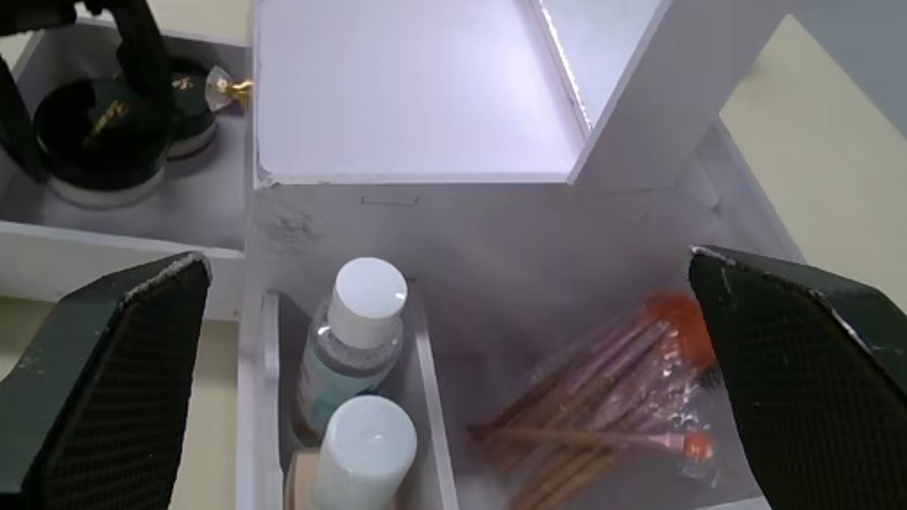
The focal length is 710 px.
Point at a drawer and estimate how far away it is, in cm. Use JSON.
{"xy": [0, 233], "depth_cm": 27.4}
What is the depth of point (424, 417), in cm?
24.1
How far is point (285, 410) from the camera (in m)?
0.273
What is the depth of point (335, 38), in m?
0.289
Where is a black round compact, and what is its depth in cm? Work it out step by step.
Position in the image: (104, 142)
Edges: (40, 143), (169, 143)
Apparent size = 169 - 40 = 129 px
Physical size ≈ 5.5 cm
Depth = focal length · physical size / apparent size = 710 · 5.5 / 129 = 30.3 cm
